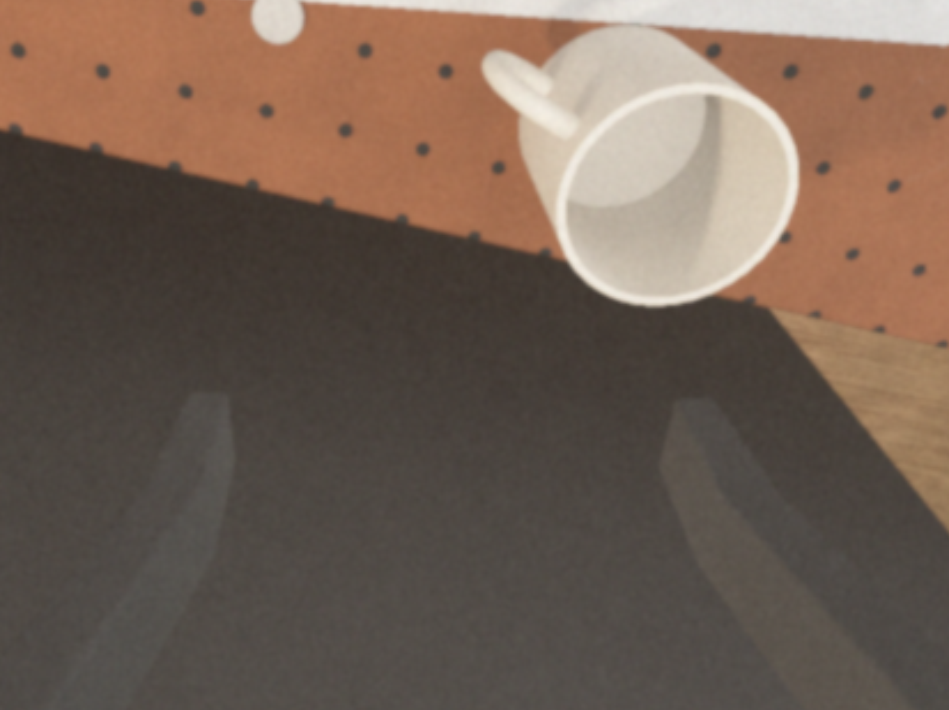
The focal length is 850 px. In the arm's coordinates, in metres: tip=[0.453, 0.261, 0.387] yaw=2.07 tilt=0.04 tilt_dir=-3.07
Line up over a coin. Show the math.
Coin: pixel (276, 17)
Where the gripper would land: (396, 15)
Gap right in the image ~ -0.054 m
Gap up in the image ~ 0.000 m
Image right, in the arm's axes = (cos(yaw), sin(yaw)) = (cos(2.07), sin(2.07)) = (-0.479, 0.878)
Image up, in the arm's axes = (-sin(yaw), cos(yaw)) = (-0.878, -0.479)
Move = gap right * image right + gap up * image up = -0.054 * (-0.479, 0.878) + 0.000 * (-0.878, -0.479) = (0.026, -0.047) m
Goal = tip + move = (0.453, 0.261) + (0.026, -0.047) = (0.479, 0.214) m
Distance to move = sqrt(0.026**2 + (-0.047)**2) = 0.054 m
Lined up before the move (within 0.02 m)? 0.054 >= 0.02, so no
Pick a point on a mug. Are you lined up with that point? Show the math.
Mug: pixel (656, 168)
Where the gripper would land: (396, 15)
Gap right in the image ~ 0.128 m
Gap up in the image ~ -0.072 m
Image right, in the arm's axes = (cos(yaw), sin(yaw)) = (cos(2.07), sin(2.07)) = (-0.479, 0.878)
Image up, in the arm's axes = (-sin(yaw), cos(yaw)) = (-0.878, -0.479)
Move = gap right * image right + gap up * image up = 0.128 * (-0.479, 0.878) + (-0.072) * (-0.878, -0.479) = (0.002, 0.147) m
Goal = tip + move = (0.453, 0.261) + (0.002, 0.147) = (0.455, 0.408) m
Distance to move = sqrt(0.002**2 + 0.147**2) = 0.147 m
Lined up (within 0.02 m)? 0.147 >= 0.02, so no
